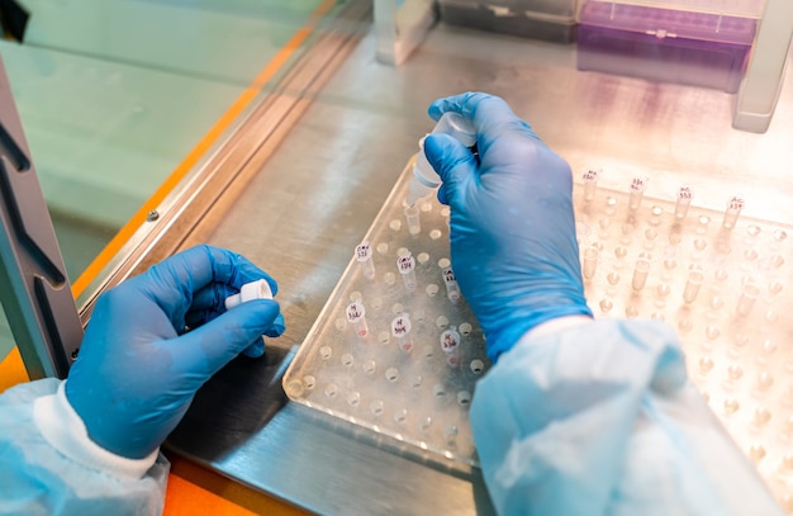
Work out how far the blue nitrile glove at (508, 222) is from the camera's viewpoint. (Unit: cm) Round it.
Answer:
69
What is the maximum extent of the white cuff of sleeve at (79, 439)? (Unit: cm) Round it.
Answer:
8
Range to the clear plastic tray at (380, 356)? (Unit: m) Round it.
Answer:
0.75
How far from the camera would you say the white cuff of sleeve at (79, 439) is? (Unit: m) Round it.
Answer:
0.66
